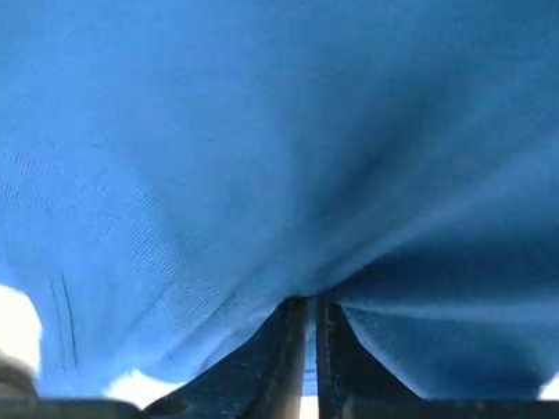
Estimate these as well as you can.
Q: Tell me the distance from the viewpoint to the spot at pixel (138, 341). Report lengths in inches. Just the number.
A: 8
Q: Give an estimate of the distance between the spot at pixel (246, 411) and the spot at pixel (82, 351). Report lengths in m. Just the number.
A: 0.16
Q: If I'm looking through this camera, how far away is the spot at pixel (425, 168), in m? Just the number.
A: 0.11
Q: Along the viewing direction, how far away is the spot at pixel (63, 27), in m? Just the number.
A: 0.11
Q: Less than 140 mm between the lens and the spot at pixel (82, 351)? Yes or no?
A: No
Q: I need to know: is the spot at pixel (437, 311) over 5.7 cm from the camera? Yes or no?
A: Yes
